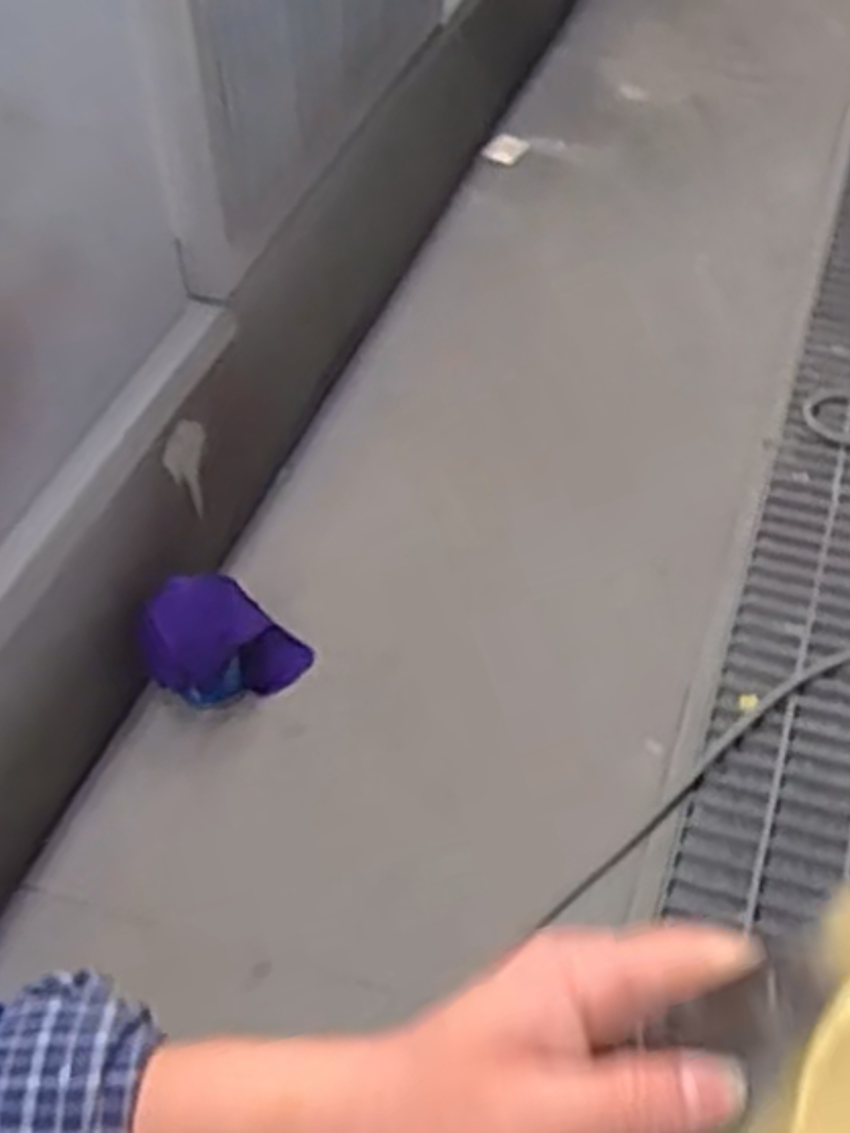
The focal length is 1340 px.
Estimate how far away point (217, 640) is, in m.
1.82
